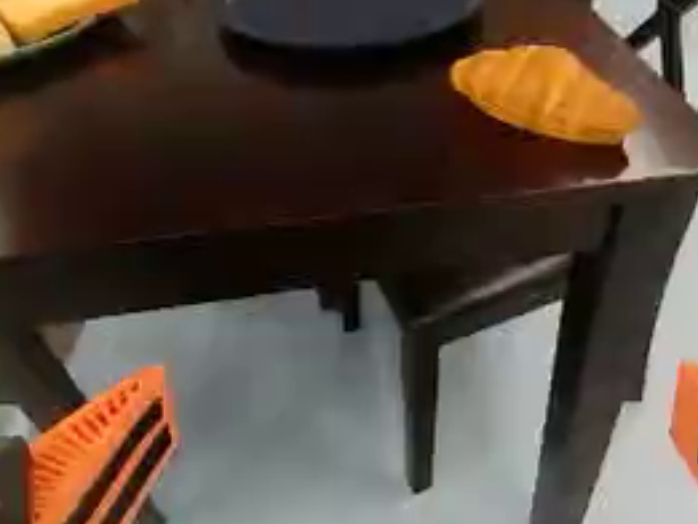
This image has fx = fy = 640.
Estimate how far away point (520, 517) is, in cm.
96.6
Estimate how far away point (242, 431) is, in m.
1.072
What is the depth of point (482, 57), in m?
0.471
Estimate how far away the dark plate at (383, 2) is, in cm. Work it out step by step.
Actual size: about 24.4 cm
Edges: (225, 2), (480, 2)
Apparent size = 480 - 225 = 255 px
Distance from the camera = focal length * actual size / apparent size = 640 * 24.4 / 255 = 61.2 cm
